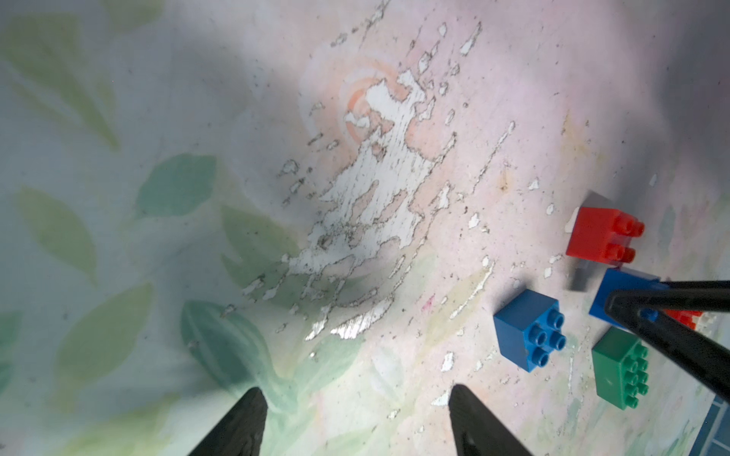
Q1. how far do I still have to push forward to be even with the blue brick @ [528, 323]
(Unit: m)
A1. 0.046

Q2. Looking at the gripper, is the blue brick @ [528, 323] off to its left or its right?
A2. right

